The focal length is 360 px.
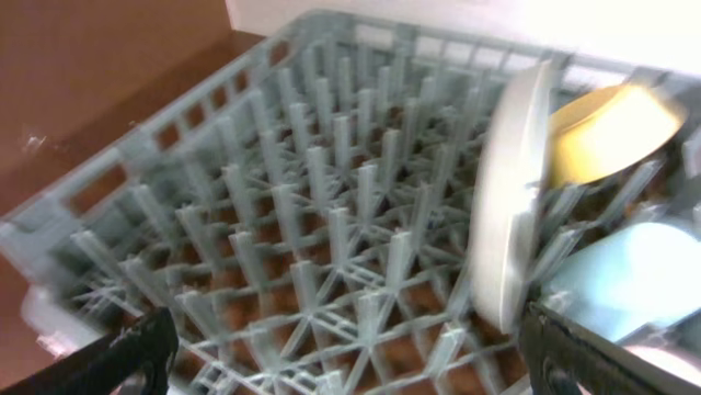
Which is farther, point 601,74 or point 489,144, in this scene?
point 601,74

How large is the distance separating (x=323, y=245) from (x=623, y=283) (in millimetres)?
250

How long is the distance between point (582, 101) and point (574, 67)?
4.58 inches

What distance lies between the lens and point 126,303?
32.1 centimetres

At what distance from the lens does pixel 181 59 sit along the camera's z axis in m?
0.64

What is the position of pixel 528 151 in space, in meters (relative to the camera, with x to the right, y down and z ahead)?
(0.097, -0.025, 0.193)

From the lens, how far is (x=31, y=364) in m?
0.30

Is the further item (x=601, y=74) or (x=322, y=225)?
(x=601, y=74)

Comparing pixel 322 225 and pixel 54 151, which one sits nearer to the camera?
pixel 322 225

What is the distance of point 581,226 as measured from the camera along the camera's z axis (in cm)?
36.2

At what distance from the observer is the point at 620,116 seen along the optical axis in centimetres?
31.0

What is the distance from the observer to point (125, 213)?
0.35 metres

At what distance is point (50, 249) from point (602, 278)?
42.8 cm

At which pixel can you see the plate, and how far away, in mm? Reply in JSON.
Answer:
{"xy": [509, 187], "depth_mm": 188}

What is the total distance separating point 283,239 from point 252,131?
17.8 cm

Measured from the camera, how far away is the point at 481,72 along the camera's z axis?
48.7 cm

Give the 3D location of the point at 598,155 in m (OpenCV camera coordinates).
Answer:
(0.217, -0.038, 0.309)

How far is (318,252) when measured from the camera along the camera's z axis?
364 mm
